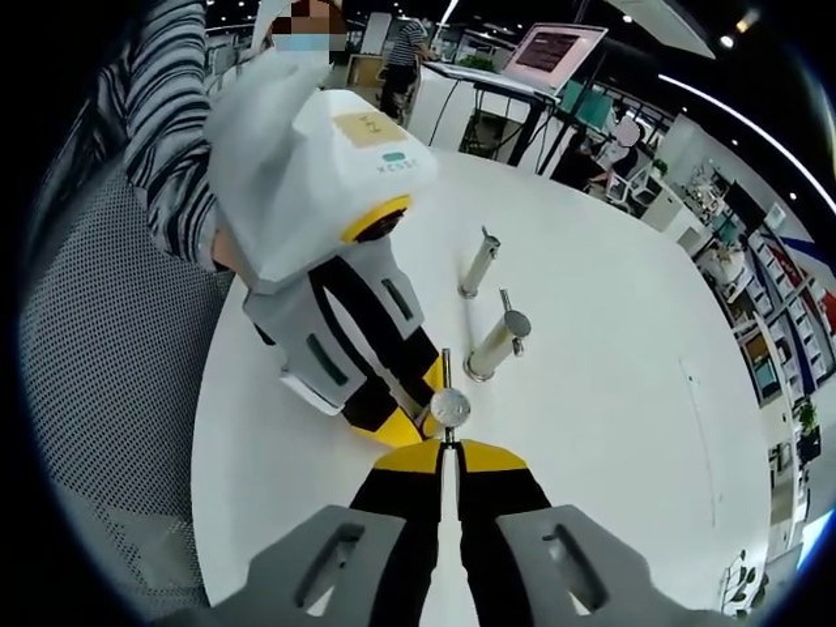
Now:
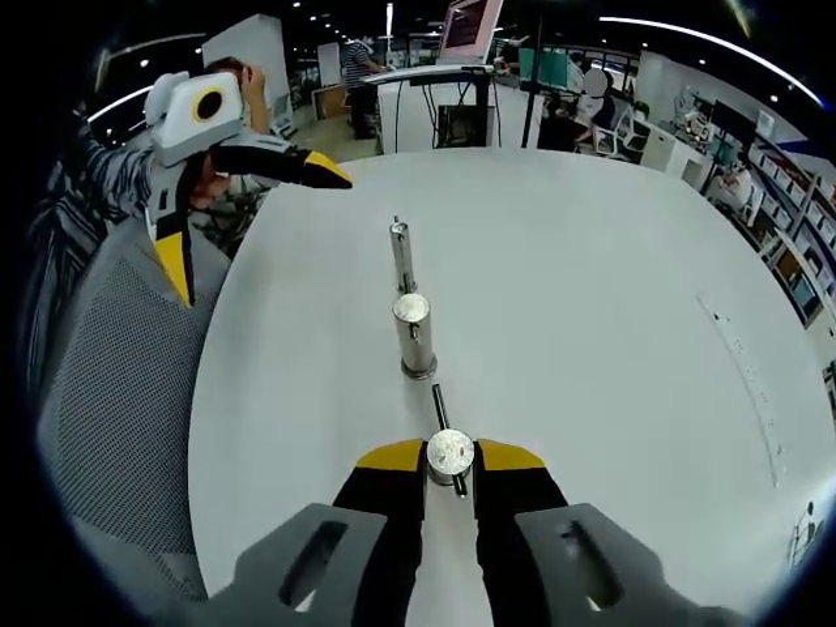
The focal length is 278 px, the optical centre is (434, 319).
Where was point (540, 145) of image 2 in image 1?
[554, 175]
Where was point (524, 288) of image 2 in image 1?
[558, 319]
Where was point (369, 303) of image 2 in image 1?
[430, 297]
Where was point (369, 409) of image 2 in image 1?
hidden
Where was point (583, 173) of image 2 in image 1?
[606, 223]
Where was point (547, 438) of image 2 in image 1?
[566, 447]
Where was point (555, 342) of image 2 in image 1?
[577, 371]
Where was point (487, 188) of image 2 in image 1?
[531, 215]
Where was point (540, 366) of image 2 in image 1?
[565, 388]
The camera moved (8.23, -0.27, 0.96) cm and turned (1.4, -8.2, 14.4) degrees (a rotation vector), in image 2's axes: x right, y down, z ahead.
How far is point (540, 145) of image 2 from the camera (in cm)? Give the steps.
Same point in image 1: (554, 175)
Lens distortion: too large to triangulate
Depth ≈ 173.9 cm
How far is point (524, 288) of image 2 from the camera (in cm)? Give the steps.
Same point in image 1: (558, 319)
Lens distortion: too large to triangulate
Depth ≈ 23.9 cm
